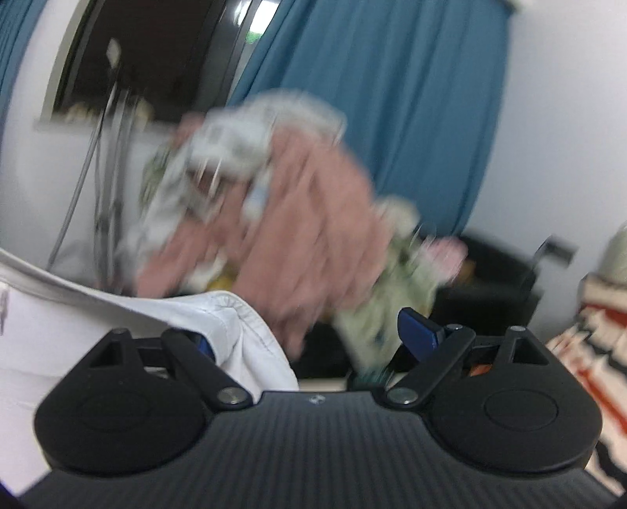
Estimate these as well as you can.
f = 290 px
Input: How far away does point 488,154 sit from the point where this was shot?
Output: The range from the camera to point 488,154 is 152 centimetres.
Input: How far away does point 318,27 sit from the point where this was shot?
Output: The range from the camera to point 318,27 is 104 centimetres.
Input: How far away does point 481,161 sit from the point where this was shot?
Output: The range from the camera to point 481,161 is 153 centimetres.
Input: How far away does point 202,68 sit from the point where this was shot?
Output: The range from the camera to point 202,68 is 115 centimetres.
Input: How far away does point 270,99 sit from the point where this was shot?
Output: The range from the camera to point 270,99 is 95 centimetres.
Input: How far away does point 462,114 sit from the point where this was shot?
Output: The range from the camera to point 462,114 is 140 centimetres.
